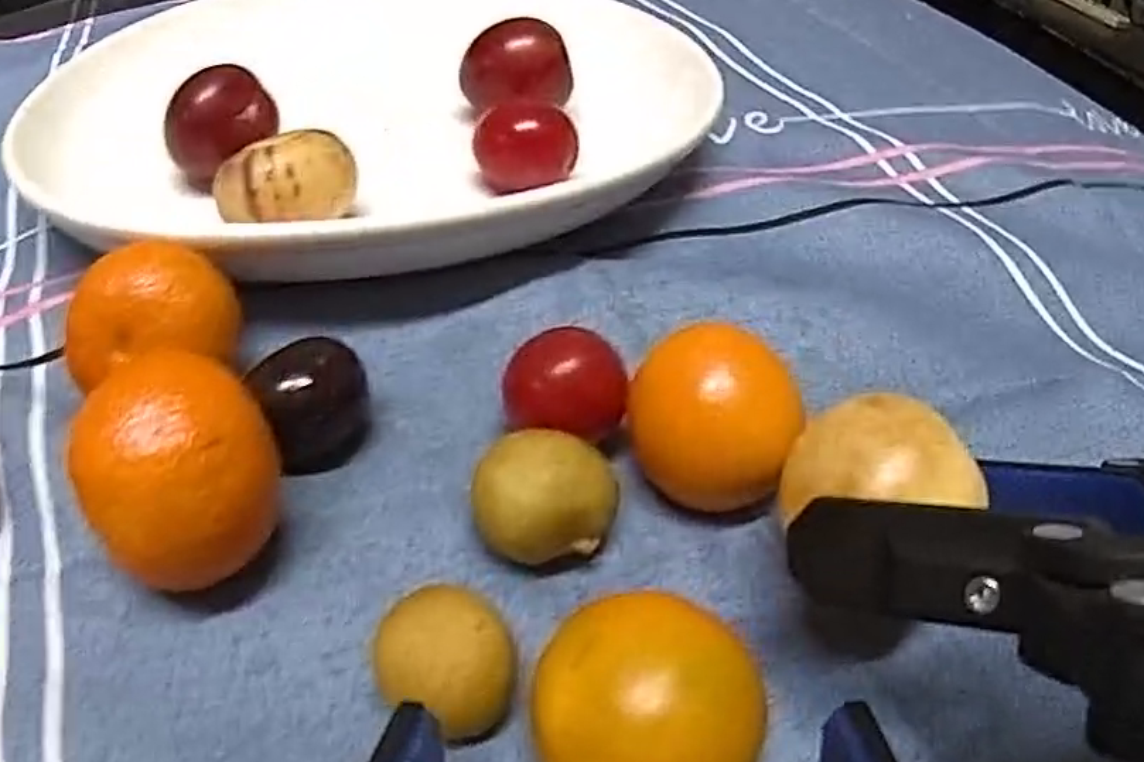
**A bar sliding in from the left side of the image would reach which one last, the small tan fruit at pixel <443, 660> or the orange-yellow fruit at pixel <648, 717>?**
The orange-yellow fruit

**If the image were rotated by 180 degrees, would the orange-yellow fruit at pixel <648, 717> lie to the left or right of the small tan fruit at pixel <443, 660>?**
Left

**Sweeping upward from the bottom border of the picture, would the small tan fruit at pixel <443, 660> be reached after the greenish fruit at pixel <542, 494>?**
No

